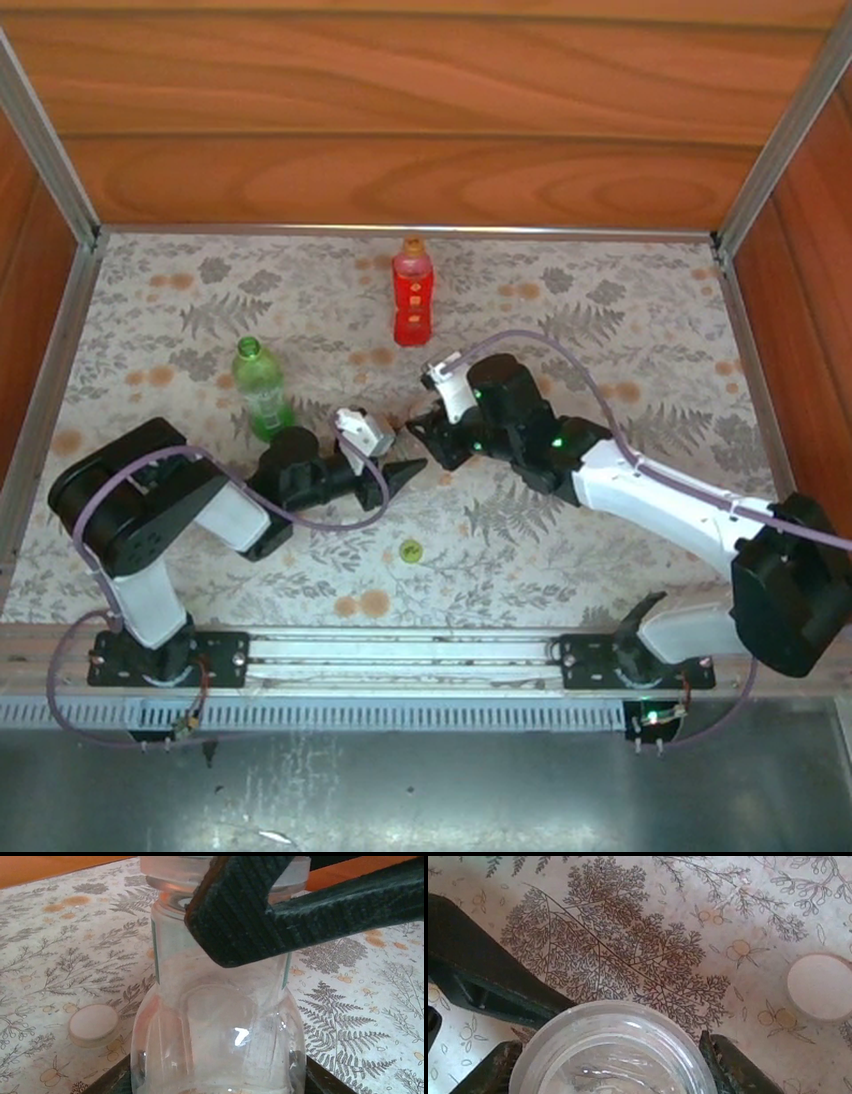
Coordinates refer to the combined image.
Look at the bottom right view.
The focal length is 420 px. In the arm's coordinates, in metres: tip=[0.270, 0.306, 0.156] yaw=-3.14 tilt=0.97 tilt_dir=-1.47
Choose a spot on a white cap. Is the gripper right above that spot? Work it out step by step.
White cap: pixel (826, 986)
Where the gripper would land: (608, 1059)
Offset right in the image: about 0.099 m
Offset up in the image: about 0.056 m
Image right, in the arm's axes = (cos(yaw), sin(yaw)) = (cos(-3.14), sin(-3.14)) = (-1.000, -0.002)
Image up, in the arm's axes = (-sin(yaw), cos(yaw)) = (0.002, -1.000)
Move = offset right * image right + offset up * image up = 0.099 * (-1.000, -0.002) + 0.056 * (0.002, -1.000) = (-0.099, -0.056) m
Goal = tip + move = (0.270, 0.306) + (-0.099, -0.056) = (0.171, 0.250) m
Distance to move = sqrt((-0.099)^2 + (-0.056)^2) = 0.114 m
Lined up (within 0.02 m)? 0.114 >= 0.02, so no
